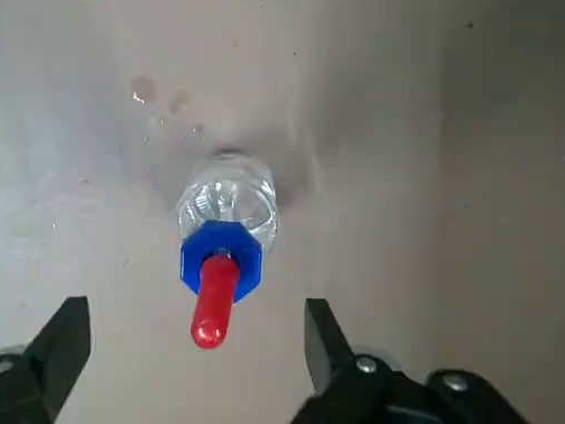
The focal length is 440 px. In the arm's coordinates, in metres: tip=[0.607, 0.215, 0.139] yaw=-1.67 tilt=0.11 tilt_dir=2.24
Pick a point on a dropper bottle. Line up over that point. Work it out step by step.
Dropper bottle: at (224, 233)
Where the gripper would land: (199, 308)
Error right in the image: about 0.006 m
Error up in the image: about 0.017 m
Image right, in the arm's axes = (cos(yaw), sin(yaw)) = (cos(-1.67), sin(-1.67)) = (-0.099, -0.995)
Image up, in the arm's axes = (-sin(yaw), cos(yaw)) = (0.995, -0.099)
Move = error right * image right + error up * image up = 0.006 * (-0.099, -0.995) + 0.017 * (0.995, -0.099) = (0.016, -0.008) m
Goal = tip + move = (0.607, 0.215) + (0.016, -0.008) = (0.623, 0.207) m
Length of the move = sqrt(0.016^2 + (-0.008)^2) = 0.018 m
Already lined up (within 0.02 m)? 0.018 < 0.02, so yes
